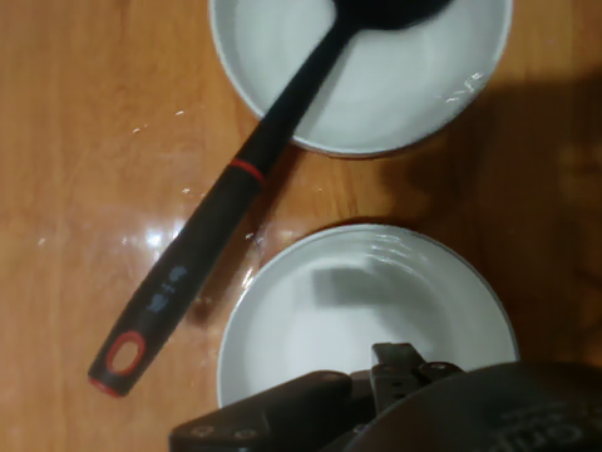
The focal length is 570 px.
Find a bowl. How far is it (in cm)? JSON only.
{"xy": [368, 284], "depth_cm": 40.8}
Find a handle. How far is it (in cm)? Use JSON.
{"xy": [156, 309], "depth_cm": 26.6}
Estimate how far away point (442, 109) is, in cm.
36.0
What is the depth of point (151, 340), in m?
0.264
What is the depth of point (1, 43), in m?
0.408
